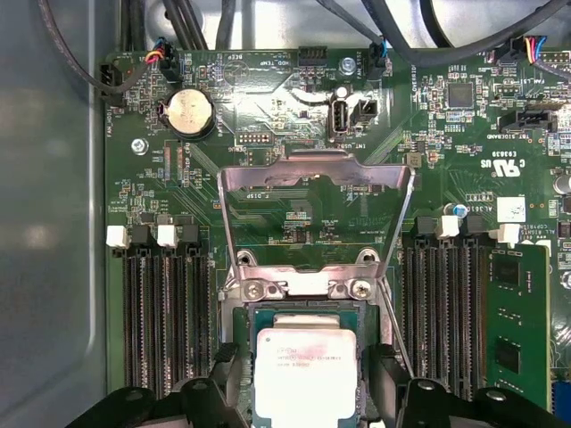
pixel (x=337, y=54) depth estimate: 16.0 centimetres
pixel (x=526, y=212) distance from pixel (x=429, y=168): 4.9 centimetres
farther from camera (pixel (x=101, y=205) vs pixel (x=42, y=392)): pixel (x=101, y=205)
